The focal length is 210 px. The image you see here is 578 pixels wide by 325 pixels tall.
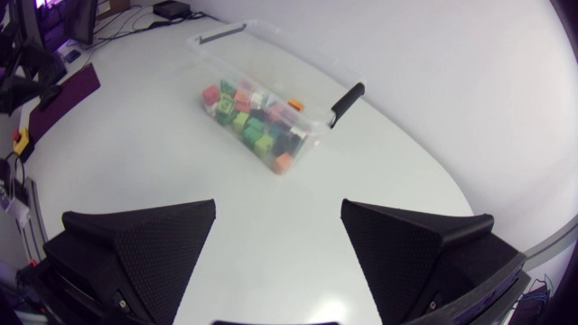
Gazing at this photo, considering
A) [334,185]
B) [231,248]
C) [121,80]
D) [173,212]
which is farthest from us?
[121,80]

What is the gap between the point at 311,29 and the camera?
0.563 meters

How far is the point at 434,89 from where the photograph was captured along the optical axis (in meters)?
0.429

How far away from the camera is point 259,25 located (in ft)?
1.254

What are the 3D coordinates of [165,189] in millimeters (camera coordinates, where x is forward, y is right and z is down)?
(320, -204, 66)

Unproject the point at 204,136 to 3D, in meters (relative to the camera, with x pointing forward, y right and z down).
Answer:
(0.399, -0.156, -0.031)

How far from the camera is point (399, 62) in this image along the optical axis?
1.500 feet

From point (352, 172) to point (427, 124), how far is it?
0.323 m

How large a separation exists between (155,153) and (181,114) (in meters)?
0.113

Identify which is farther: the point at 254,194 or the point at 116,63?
the point at 116,63

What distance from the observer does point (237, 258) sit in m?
0.284

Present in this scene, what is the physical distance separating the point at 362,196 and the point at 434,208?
0.784 ft

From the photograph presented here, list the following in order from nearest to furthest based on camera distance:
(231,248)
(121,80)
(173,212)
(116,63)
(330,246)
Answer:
(173,212)
(231,248)
(330,246)
(121,80)
(116,63)

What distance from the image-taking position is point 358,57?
1.743ft

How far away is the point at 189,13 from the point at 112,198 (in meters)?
0.887

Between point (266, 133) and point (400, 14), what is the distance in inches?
18.14

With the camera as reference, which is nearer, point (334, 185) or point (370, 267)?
point (370, 267)

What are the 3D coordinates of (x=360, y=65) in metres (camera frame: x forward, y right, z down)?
(0.540, 0.237, -0.258)

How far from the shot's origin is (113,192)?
28.6 centimetres

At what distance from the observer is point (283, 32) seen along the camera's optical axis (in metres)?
0.367

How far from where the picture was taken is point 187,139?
1.269 feet

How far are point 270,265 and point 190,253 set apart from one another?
0.805ft

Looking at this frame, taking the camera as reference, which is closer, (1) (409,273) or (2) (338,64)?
(1) (409,273)
